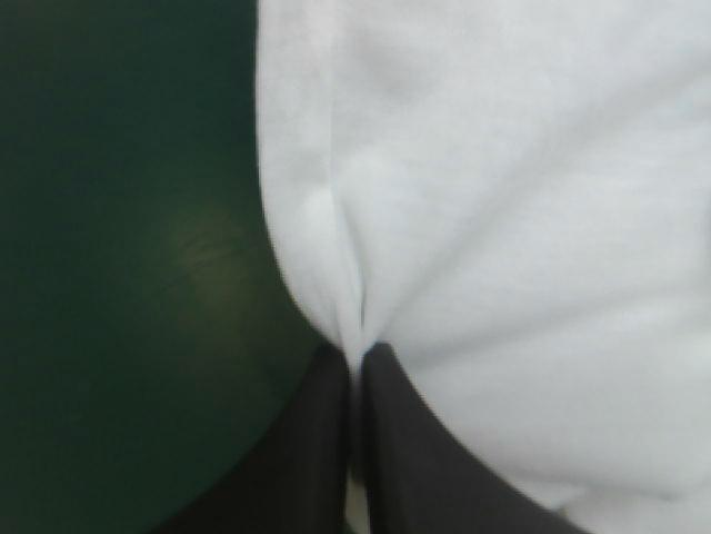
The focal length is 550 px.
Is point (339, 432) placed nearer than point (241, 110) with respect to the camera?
Yes

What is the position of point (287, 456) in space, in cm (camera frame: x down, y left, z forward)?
(3.0, 0.9, 7.5)

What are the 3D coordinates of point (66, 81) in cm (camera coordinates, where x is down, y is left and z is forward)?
(-3.9, 7.1, 13.8)

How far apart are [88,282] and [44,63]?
5.8 cm

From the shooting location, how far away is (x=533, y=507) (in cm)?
6.3

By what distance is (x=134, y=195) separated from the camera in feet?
0.48

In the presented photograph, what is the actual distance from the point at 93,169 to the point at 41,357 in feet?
0.20

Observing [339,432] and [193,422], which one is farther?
[193,422]

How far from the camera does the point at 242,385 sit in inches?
6.30

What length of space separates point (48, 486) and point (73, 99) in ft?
0.40

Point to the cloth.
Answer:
(499, 224)

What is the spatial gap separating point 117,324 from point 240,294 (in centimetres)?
3.8

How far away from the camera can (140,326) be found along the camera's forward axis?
0.16 meters

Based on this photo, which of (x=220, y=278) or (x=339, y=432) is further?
(x=220, y=278)

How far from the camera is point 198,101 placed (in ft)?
0.45

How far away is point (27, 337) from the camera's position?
0.530 feet

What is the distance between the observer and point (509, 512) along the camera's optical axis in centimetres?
6.1

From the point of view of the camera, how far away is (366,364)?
0.346 ft
